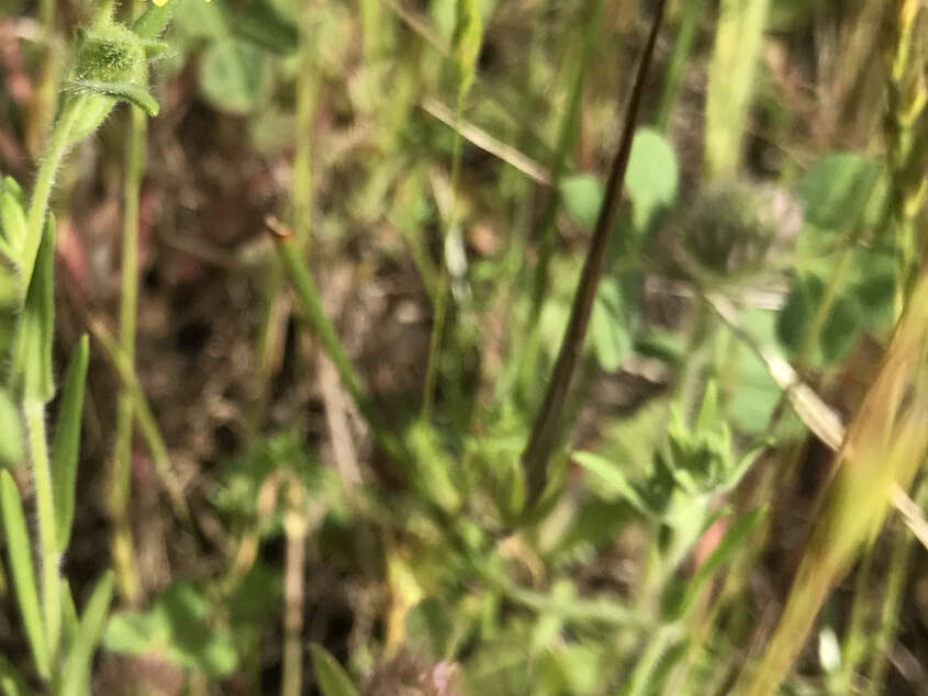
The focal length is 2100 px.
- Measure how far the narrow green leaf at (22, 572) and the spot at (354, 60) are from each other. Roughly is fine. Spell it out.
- Eleven centimetres
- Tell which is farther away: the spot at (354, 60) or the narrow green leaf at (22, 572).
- The spot at (354, 60)
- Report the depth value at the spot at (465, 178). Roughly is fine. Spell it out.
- Twenty-seven centimetres
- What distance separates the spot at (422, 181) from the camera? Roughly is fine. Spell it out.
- Twenty-seven centimetres
